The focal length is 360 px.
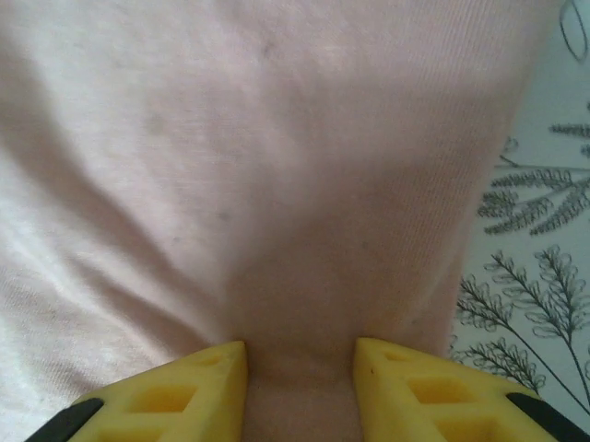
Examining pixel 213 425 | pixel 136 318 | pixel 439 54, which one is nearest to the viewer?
pixel 213 425

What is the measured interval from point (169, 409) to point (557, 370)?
0.087m

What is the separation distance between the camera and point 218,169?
0.331 feet

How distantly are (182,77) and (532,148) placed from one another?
9.3cm

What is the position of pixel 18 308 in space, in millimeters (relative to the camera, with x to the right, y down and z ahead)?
(-99, 31, 126)

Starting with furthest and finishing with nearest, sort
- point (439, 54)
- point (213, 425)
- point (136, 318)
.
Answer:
point (136, 318) > point (439, 54) > point (213, 425)

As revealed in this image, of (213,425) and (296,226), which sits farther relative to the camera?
(296,226)

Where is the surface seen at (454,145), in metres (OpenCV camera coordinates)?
(0.037, -0.018, 0.085)

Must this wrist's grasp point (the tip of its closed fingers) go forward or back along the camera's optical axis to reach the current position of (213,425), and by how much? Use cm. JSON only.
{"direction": "back", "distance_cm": 3.3}

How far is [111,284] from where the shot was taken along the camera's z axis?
0.367 ft

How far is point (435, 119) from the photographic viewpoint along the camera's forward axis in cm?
8.5

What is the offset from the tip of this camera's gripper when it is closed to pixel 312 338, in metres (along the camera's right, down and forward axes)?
(0.003, -0.005, 0.000)

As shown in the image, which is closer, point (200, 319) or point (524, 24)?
point (524, 24)

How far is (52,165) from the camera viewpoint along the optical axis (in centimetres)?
11.9

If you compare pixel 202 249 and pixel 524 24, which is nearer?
pixel 524 24

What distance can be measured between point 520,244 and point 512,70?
0.040 m

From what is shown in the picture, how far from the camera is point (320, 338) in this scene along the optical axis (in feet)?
0.304

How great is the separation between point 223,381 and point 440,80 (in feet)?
0.269

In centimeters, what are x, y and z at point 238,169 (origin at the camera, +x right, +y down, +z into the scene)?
(-1.6, -1.4, 9.9)

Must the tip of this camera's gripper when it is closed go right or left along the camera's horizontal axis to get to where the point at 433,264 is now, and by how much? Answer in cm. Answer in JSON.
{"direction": "right", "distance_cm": 3.2}

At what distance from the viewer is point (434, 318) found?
89 mm

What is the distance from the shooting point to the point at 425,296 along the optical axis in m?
0.089

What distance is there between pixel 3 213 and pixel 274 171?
9.8 cm

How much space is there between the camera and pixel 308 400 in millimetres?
97

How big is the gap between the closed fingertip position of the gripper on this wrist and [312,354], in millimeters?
3

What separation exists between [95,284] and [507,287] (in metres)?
0.118

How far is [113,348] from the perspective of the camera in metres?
0.114
